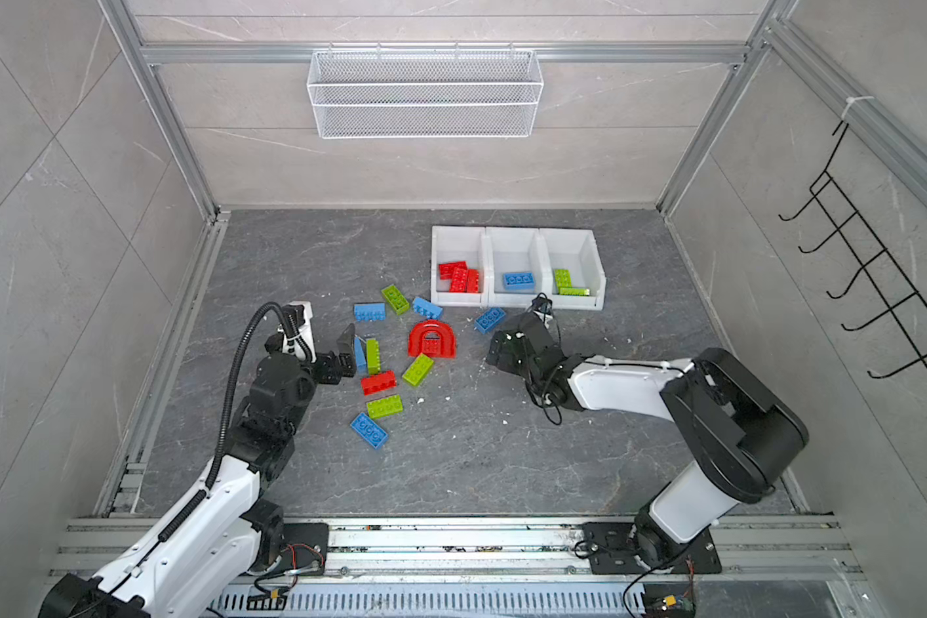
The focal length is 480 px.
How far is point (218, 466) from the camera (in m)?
0.56
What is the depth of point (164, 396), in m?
0.94
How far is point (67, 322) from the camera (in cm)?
77.4
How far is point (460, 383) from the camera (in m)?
0.93
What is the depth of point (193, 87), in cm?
100.5
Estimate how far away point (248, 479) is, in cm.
56.6
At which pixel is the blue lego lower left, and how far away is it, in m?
(374, 435), 0.849 m
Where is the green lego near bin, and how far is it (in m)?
(562, 278), 1.079 m
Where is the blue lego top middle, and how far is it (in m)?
(421, 306), 1.010 m
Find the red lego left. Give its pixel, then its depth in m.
(371, 384), 0.911 m
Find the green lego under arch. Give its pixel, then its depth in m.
(422, 365), 0.937 m
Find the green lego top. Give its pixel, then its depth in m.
(396, 300), 1.036 m
